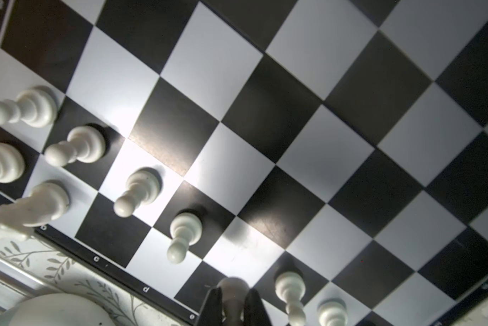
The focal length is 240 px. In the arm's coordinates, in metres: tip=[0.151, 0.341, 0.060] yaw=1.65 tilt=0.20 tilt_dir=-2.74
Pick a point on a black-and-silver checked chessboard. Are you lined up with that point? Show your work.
Black-and-silver checked chessboard: at (350, 106)
Going straight down, the gripper lands at: (232, 302)
Gap right in the image ≈ 0.050 m
Gap up in the image ≈ 0.069 m
Image right, in the arm's axes = (cos(yaw), sin(yaw)) = (cos(1.65), sin(1.65)) = (-0.079, 0.997)
Image up, in the arm's axes = (-sin(yaw), cos(yaw)) = (-0.997, -0.079)
Move = gap right × image right + gap up × image up = 0.050 × (-0.079, 0.997) + 0.069 × (-0.997, -0.079) = (-0.073, 0.044) m
Goal = tip + move = (0.151, 0.341) + (-0.073, 0.044) = (0.078, 0.385) m
Length of the move = √((-0.073)² + 0.044²) = 0.085 m
Lined up (within 0.02 m)? 0.085 ≥ 0.02, so no
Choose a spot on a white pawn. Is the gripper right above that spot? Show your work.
White pawn: at (82, 147)
Going straight down, the gripper lands at: (232, 302)
Gap right in the image ≈ -0.065 m
Gap up in the image ≈ 0.053 m
Image right, in the arm's axes = (cos(yaw), sin(yaw)) = (cos(1.65), sin(1.65)) = (-0.079, 0.997)
Image up, in the arm's axes = (-sin(yaw), cos(yaw)) = (-0.997, -0.079)
Move = gap right × image right + gap up × image up = -0.065 × (-0.079, 0.997) + 0.053 × (-0.997, -0.079) = (-0.048, -0.069) m
Goal = tip + move = (0.151, 0.341) + (-0.048, -0.069) = (0.103, 0.272) m
Length of the move = √((-0.048)² + (-0.069)²) = 0.084 m
Lined up (within 0.02 m)? 0.084 ≥ 0.02, so no
